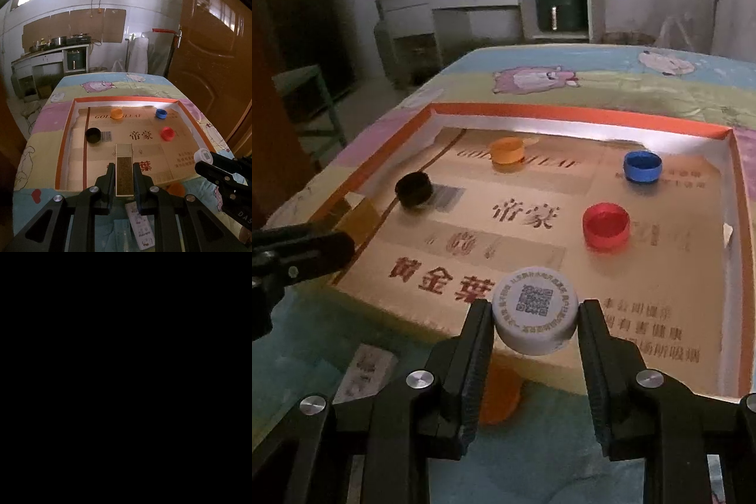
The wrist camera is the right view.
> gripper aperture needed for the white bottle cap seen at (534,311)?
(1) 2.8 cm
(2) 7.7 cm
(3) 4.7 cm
1
